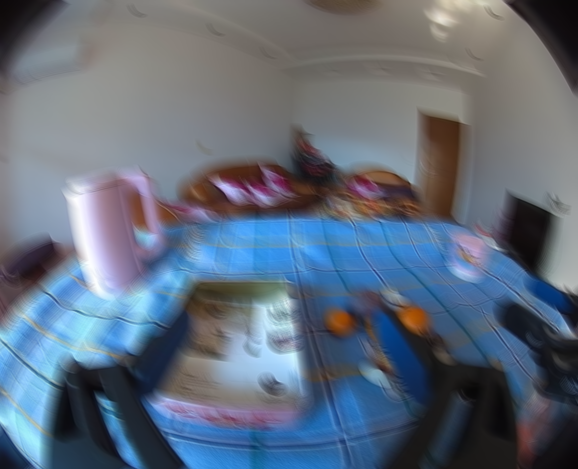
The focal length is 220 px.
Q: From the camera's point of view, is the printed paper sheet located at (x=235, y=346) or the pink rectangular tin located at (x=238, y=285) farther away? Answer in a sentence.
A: It's the pink rectangular tin.
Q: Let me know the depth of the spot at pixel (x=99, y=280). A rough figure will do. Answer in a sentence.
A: It's roughly 30 cm from the lens.
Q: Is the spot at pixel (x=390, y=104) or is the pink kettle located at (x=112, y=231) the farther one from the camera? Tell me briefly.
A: Probably the spot at pixel (x=390, y=104).
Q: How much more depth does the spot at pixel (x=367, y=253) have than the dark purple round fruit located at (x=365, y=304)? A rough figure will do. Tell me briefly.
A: Looks like 20 cm.
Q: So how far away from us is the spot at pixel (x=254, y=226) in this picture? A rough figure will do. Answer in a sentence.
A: The depth is 51 cm.
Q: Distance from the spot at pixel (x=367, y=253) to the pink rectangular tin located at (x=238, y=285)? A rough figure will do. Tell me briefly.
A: Estimated: 30 cm.
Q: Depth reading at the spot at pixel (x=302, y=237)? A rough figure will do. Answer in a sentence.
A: It's 49 cm away.
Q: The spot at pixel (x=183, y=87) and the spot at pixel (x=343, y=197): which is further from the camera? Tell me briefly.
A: The spot at pixel (x=343, y=197).
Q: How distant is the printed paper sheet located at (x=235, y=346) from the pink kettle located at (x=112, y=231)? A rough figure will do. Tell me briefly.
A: roughly 29 cm
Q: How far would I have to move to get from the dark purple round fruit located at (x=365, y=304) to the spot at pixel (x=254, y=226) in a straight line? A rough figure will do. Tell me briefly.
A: Somewhere around 32 cm.
